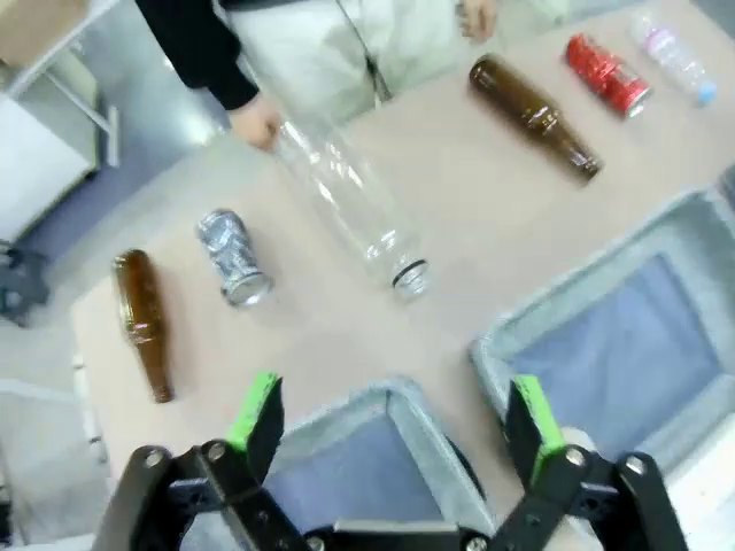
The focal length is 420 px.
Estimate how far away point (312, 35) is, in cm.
52.0
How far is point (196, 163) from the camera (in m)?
1.626
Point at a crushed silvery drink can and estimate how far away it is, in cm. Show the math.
Pixel: (221, 230)
Edge pixels: (211, 213), (255, 303)
Apparent size = sqrt((255 - 211)**2 + (303 - 213)**2) = 100 px
Actual size ~ 11.6 cm
Distance = focal length * actual size / apparent size = 420 * 11.6 / 100 = 48.7 cm
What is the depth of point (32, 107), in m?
1.246
